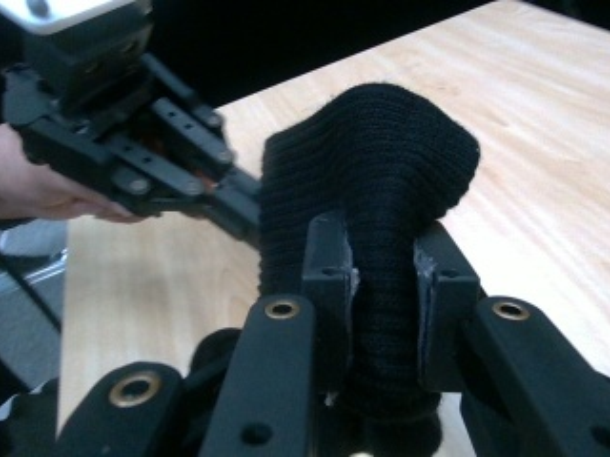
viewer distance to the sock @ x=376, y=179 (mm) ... 93
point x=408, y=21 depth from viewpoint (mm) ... 624
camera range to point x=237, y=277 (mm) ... 314
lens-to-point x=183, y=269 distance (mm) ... 330
